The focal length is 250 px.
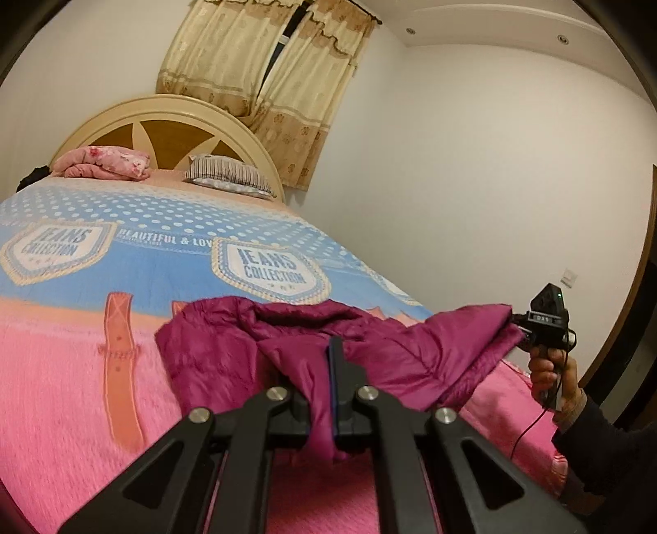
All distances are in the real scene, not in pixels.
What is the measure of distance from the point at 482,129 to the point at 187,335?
1.777 meters

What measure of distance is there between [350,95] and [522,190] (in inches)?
62.22

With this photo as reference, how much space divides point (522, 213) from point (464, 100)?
887mm

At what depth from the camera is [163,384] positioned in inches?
8.69

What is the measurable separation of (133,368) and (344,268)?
72.0cm

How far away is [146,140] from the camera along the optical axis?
113.9 cm

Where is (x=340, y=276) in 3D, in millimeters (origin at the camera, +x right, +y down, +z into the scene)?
(57, -9, 767)

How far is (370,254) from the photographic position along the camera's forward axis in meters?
1.953

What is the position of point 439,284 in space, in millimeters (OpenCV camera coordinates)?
(750, 32, 1474)

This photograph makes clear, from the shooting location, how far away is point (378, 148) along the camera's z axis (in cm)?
184.7

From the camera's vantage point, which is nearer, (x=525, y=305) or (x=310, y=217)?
(x=525, y=305)

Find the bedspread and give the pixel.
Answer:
[62,370]

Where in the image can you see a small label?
(543, 317)

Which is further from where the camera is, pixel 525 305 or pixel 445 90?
pixel 445 90

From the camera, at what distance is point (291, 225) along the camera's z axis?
1.140m

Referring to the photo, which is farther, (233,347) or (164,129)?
(164,129)

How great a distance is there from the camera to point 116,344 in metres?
0.229

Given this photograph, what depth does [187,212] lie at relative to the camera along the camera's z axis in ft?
2.517

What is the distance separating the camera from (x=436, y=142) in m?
1.417
